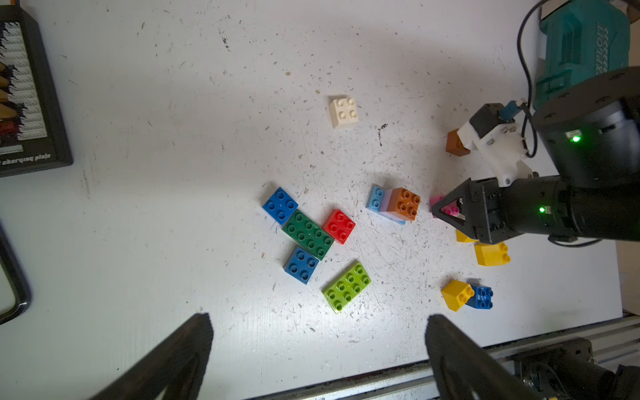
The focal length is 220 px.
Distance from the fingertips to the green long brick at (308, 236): 19 centimetres.
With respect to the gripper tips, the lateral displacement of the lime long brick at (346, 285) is 4 centimetres right.
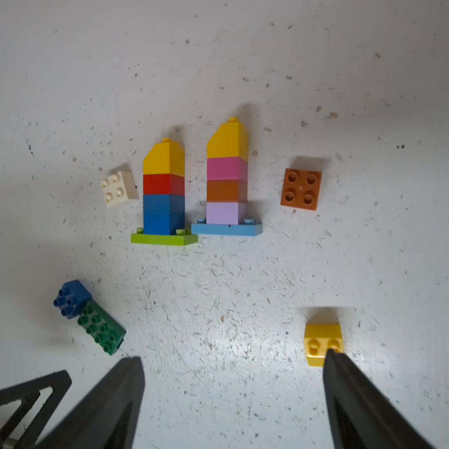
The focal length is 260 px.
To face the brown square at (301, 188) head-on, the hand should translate 6 centimetres right and 1 centimetre up.
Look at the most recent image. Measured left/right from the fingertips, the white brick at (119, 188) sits 12 centimetres left.
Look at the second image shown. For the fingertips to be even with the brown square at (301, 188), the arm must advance 16 centimetres.
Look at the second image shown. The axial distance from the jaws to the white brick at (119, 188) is 21 centimetres.
